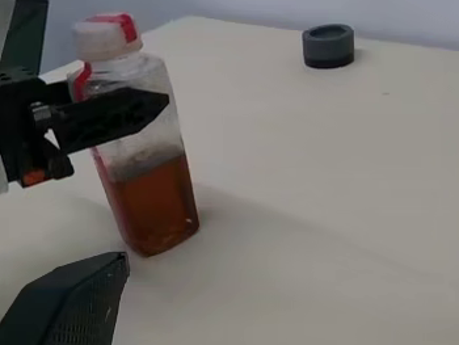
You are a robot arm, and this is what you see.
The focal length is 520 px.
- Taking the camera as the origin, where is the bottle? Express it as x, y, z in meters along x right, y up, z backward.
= -0.069, 0.034, -0.335
